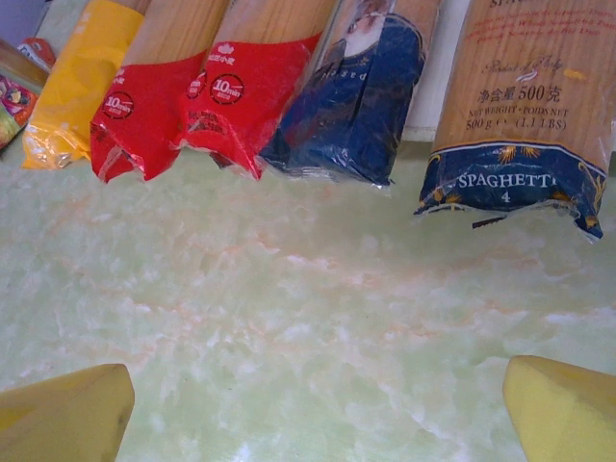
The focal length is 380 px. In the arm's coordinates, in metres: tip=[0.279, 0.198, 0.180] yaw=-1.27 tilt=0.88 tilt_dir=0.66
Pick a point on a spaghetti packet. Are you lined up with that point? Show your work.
Spaghetti packet: at (339, 132)
Spot straight below the gripper: (419, 376)
Offset right in the picture ~ -0.009 m
Offset up in the picture ~ 0.115 m
Picture right, in the arm's axes = (cos(yaw), sin(yaw)) = (cos(-1.27), sin(-1.27)) = (0.296, -0.955)
Picture up, in the arm's axes = (-sin(yaw), cos(yaw)) = (0.955, 0.296)
Move = offset right * picture right + offset up * picture up = -0.009 * (0.296, -0.955) + 0.115 * (0.955, 0.296) = (0.107, 0.043) m
New position = tip + move = (0.279, 0.198) + (0.107, 0.043) = (0.386, 0.241) m
Length of the move = sqrt(0.107**2 + 0.043**2) = 0.115 m
Lined up (within 0.02 m)? 0.115 >= 0.02, so no
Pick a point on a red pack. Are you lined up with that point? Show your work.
Red pack: at (234, 105)
Spot straight below the gripper: (419, 376)
Offset right in the picture ~ -0.074 m
Offset up in the picture ~ 0.153 m
Picture right, in the arm's axes = (cos(yaw), sin(yaw)) = (cos(-1.27), sin(-1.27)) = (0.296, -0.955)
Picture up, in the arm's axes = (-sin(yaw), cos(yaw)) = (0.955, 0.296)
Move = offset right * picture right + offset up * picture up = -0.074 * (0.296, -0.955) + 0.153 * (0.955, 0.296) = (0.124, 0.116) m
New position = tip + move = (0.279, 0.198) + (0.124, 0.116) = (0.403, 0.314) m
Length of the move = sqrt(0.124**2 + 0.116**2) = 0.170 m
Lined up (within 0.02 m)? 0.170 >= 0.02, so no
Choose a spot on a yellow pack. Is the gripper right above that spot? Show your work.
Yellow pack: at (56, 137)
Spot straight below the gripper: (419, 376)
Offset right in the picture ~ -0.235 m
Offset up in the picture ~ 0.175 m
Picture right, in the arm's axes = (cos(yaw), sin(yaw)) = (cos(-1.27), sin(-1.27)) = (0.296, -0.955)
Picture up, in the arm's axes = (-sin(yaw), cos(yaw)) = (0.955, 0.296)
Move = offset right * picture right + offset up * picture up = -0.235 * (0.296, -0.955) + 0.175 * (0.955, 0.296) = (0.098, 0.276) m
New position = tip + move = (0.279, 0.198) + (0.098, 0.276) = (0.377, 0.474) m
Length of the move = sqrt(0.098**2 + 0.276**2) = 0.293 m
Lined up (within 0.02 m)? 0.293 >= 0.02, so no
